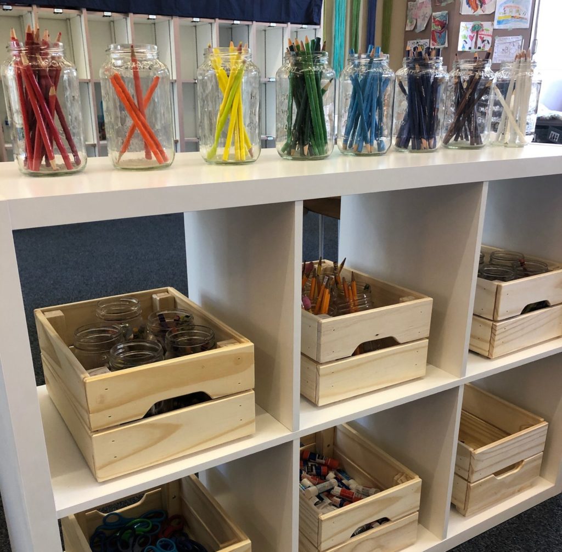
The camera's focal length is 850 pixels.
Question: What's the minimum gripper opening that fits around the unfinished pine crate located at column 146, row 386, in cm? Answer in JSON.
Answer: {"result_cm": 25}

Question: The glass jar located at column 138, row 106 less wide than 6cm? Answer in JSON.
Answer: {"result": false}

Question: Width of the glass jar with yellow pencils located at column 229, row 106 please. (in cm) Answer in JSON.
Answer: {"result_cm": 9}

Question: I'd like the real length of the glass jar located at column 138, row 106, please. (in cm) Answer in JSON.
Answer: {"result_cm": 18}

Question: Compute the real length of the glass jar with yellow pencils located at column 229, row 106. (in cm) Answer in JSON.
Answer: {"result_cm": 18}

